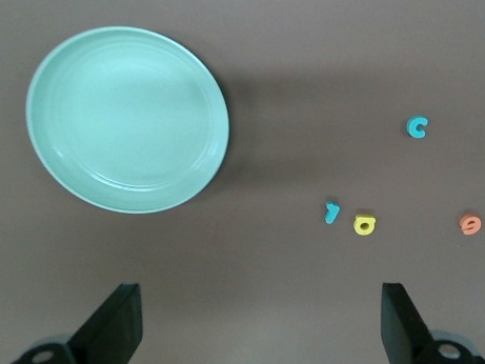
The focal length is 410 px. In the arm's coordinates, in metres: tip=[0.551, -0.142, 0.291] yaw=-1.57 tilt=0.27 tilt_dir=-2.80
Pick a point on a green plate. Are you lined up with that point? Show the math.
Green plate: at (128, 120)
Going straight down, the gripper lands at: (252, 103)
Offset right in the image ≈ -0.131 m
Offset up in the image ≈ -0.011 m
Image right, in the arm's axes = (cos(yaw), sin(yaw)) = (cos(-1.57), sin(-1.57)) = (0.001, -1.000)
Image up, in the arm's axes = (-sin(yaw), cos(yaw)) = (1.000, 0.001)
Move = offset right × image right + offset up × image up = -0.131 × (0.001, -1.000) + (-0.011) × (1.000, 0.001) = (-0.011, 0.131) m
Target = tip + move = (0.551, -0.142) + (-0.011, 0.131) = (0.540, -0.011) m
Distance to move = √((-0.011)² + 0.131²) = 0.131 m
Lined up (within 0.02 m)? 0.131 ≥ 0.02, so no
